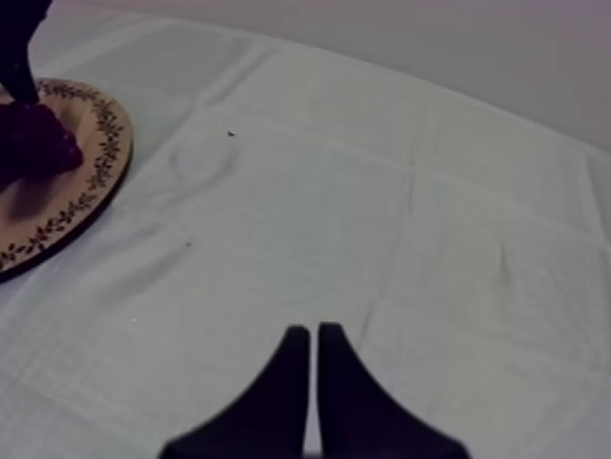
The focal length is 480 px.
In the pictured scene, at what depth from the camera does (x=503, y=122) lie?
54.3 centimetres

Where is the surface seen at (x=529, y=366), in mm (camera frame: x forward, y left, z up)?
(308, -163, -101)

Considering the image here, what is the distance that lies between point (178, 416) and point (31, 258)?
6.01 inches

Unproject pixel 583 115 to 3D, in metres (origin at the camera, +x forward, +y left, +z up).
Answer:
(0.538, -0.367, 0.153)

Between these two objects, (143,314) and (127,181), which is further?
(127,181)

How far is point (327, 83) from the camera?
20.77 inches

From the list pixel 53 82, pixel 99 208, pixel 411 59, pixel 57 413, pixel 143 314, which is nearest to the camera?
pixel 57 413

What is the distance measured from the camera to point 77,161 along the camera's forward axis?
0.36 metres

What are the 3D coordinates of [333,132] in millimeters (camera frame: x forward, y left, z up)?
(462, -27, 96)

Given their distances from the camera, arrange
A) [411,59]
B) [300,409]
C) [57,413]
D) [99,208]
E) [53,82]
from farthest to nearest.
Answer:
[411,59] > [53,82] > [99,208] > [57,413] > [300,409]

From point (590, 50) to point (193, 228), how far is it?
514 mm

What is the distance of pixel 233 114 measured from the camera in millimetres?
459

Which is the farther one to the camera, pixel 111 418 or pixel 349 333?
pixel 349 333

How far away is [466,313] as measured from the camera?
33.5cm

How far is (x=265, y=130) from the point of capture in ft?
1.47

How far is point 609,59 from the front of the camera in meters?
0.48

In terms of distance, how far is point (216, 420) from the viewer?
6.7cm

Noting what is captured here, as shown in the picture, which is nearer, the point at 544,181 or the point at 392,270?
the point at 392,270

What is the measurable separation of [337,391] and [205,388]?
204mm

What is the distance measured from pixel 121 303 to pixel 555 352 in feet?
1.04

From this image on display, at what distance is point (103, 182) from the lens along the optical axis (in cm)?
35.0

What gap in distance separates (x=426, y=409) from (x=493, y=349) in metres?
0.08

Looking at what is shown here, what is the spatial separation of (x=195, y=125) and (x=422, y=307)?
0.874 ft
